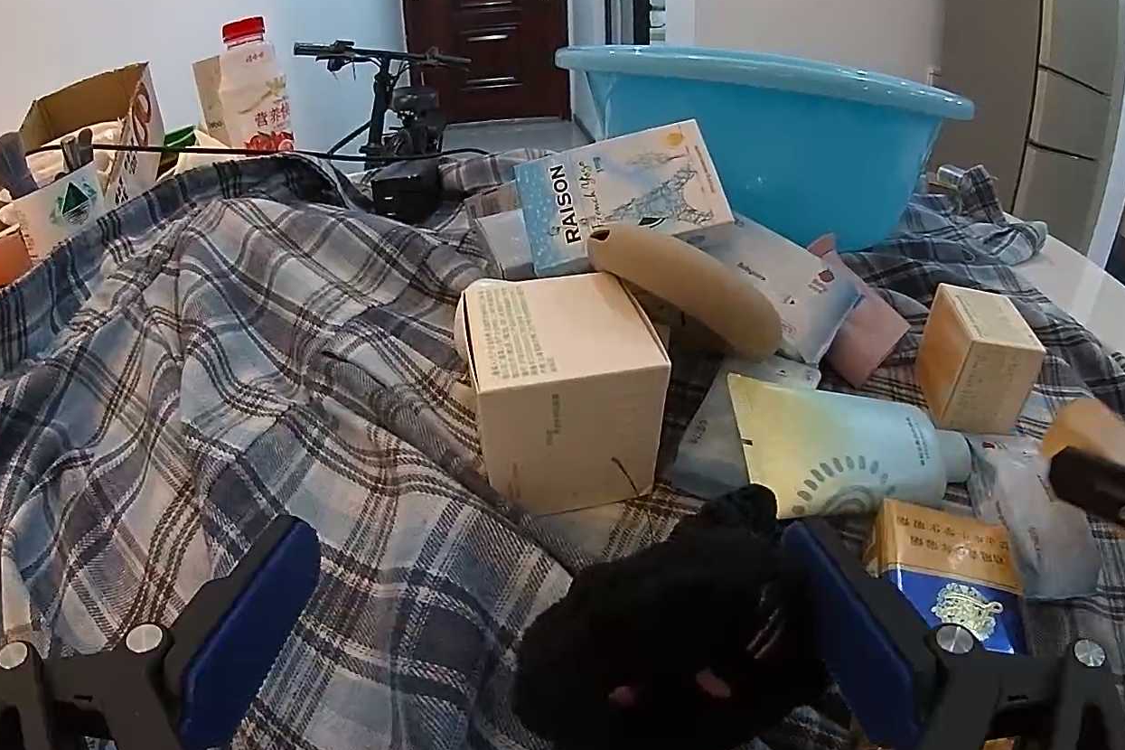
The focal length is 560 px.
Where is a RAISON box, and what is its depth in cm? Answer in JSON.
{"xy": [624, 199], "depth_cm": 22.9}
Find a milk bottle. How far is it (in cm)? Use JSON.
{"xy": [252, 91], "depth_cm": 39.1}
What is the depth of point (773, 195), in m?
0.288
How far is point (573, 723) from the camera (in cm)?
9.1
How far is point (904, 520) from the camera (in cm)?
14.2
